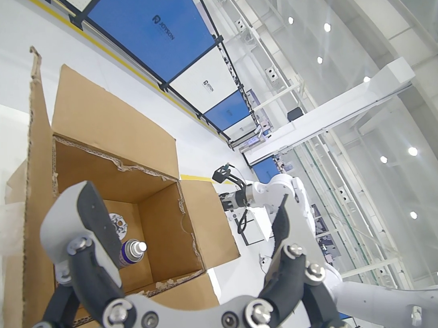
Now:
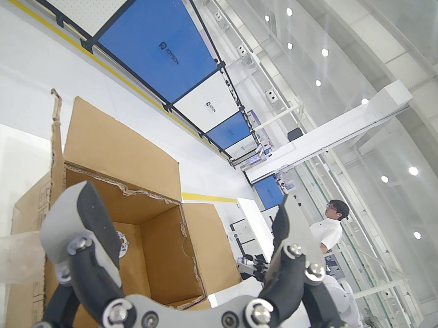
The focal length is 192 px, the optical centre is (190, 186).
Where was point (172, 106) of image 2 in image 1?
[168, 86]
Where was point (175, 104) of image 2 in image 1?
[171, 83]
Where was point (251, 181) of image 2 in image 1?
[250, 163]
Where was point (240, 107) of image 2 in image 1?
[239, 85]
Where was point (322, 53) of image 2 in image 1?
[324, 28]
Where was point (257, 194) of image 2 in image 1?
[256, 176]
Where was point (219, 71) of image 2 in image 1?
[216, 46]
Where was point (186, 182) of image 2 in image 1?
[183, 164]
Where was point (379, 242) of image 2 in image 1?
[375, 222]
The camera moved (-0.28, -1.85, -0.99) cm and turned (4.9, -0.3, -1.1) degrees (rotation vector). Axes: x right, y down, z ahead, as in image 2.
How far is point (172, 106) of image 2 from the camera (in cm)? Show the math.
Match in image 1: (168, 86)
Lens distortion: small
Corrected for the turn = (168, 86) rotated by (-4.9, 0.3, 1.1) degrees = (172, 106)
Shift in x = 172 - 172 = 0 px, too small to triangulate
Estimated depth ≈ 315.4 cm
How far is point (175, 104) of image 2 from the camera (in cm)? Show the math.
Match in image 1: (171, 83)
Lens distortion: small
Corrected for the turn = (171, 83) rotated by (-4.9, 0.3, 1.1) degrees = (175, 103)
Shift in y = 103 - 104 = -1 px, too small to triangulate
Estimated depth ≈ 313.1 cm
